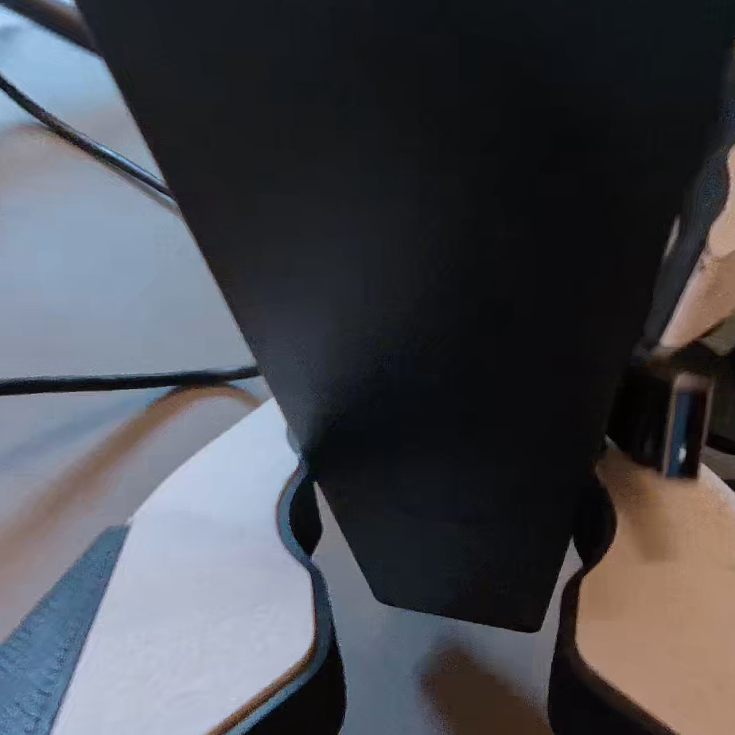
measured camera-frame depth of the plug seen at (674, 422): 9.0 centimeters
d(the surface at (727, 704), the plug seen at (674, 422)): 4.2 centimeters
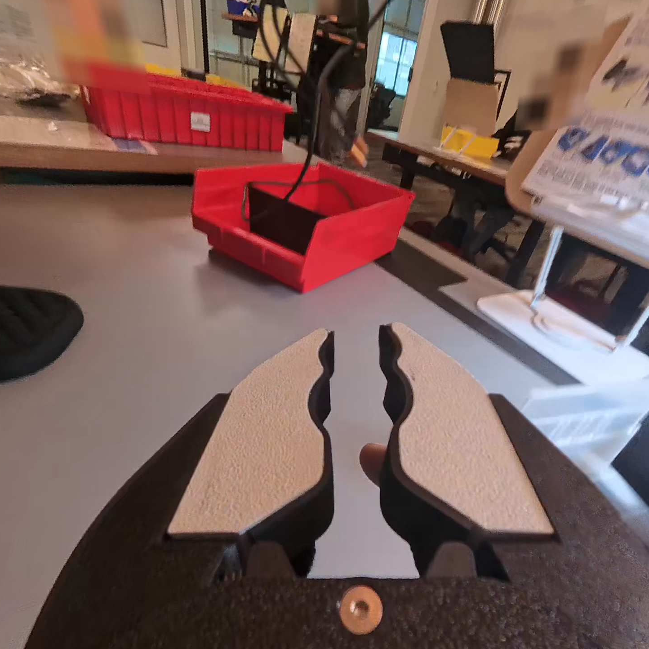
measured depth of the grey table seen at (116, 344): 37.0 centimeters
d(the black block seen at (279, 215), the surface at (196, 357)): 30.1 centimeters
